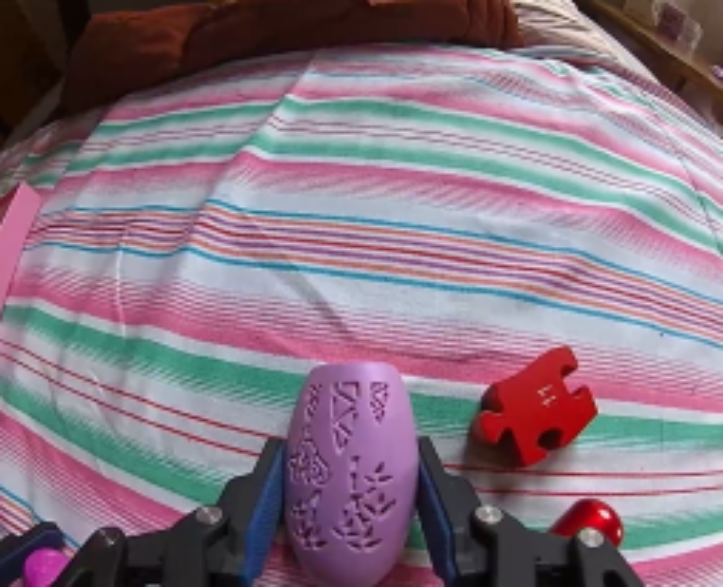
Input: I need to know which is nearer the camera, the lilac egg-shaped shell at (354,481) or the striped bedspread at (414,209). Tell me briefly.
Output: Looks like the lilac egg-shaped shell.
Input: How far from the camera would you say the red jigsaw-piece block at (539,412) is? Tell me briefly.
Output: 4.1 inches.
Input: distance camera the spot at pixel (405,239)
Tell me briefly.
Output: Roughly 6.2 inches.
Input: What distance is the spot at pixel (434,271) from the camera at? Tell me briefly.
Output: 5.9 inches, roughly.
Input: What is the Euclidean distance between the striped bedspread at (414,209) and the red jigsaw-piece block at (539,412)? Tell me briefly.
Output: Estimated: 4.2 inches.
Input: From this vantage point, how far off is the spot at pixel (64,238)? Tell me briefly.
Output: Approximately 6.8 inches.
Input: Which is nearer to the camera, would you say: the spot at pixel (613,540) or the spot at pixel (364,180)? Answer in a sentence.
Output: The spot at pixel (613,540) is closest.
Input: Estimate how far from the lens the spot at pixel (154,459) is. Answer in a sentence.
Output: The depth is 4.4 inches.
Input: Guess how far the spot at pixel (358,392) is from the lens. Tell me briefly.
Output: Roughly 4.0 inches from the viewpoint.
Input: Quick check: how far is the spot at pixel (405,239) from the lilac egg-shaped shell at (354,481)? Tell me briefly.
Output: 4.2 inches or so.
